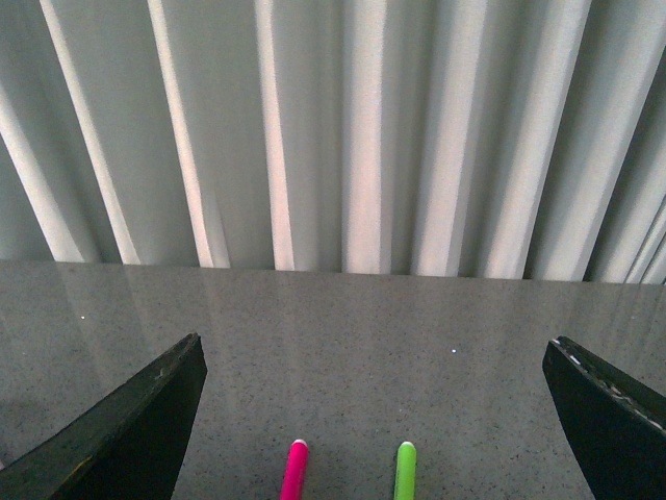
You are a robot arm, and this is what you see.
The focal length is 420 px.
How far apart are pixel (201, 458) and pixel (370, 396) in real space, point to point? around 17.6 centimetres
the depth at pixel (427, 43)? around 52.6 centimetres
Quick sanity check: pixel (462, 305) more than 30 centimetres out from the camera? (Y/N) Y
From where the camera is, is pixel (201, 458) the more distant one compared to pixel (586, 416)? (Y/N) Y
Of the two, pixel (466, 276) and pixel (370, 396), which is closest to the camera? pixel (370, 396)
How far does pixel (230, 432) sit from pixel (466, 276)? around 45.1 centimetres
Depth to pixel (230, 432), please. around 39.9 centimetres
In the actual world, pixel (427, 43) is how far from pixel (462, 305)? around 35.1 centimetres
